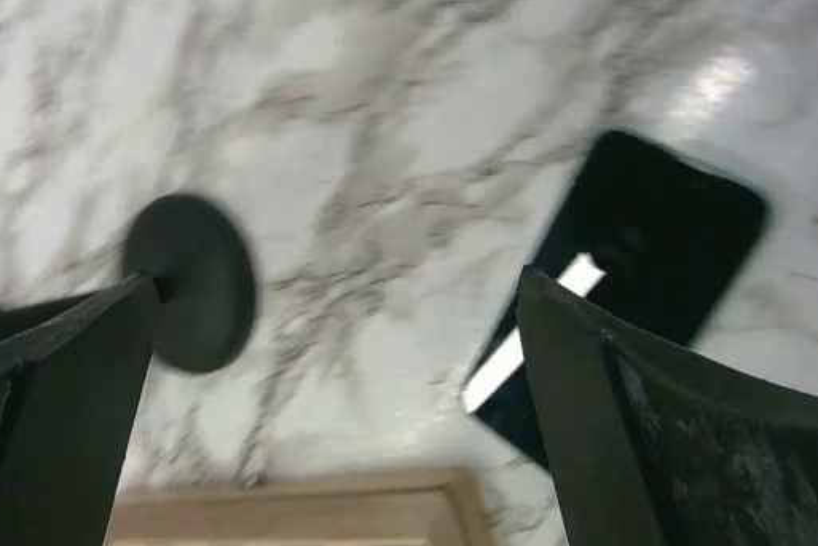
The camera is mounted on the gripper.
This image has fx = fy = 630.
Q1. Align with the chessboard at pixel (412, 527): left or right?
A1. Right.

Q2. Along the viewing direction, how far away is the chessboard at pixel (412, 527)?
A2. 29.2 cm.

